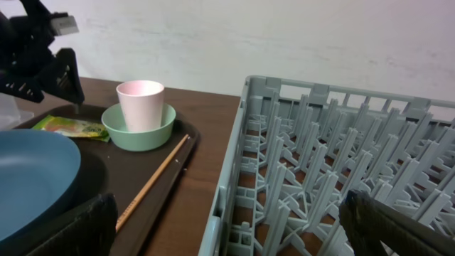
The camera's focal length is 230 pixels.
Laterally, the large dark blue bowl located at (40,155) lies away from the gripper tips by 26.9 centimeters to the left.
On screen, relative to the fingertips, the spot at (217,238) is lower.
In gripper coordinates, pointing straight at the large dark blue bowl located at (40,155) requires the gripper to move down.
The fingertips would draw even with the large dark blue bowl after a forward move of 20.9 centimeters.
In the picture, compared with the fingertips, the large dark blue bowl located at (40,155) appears higher.
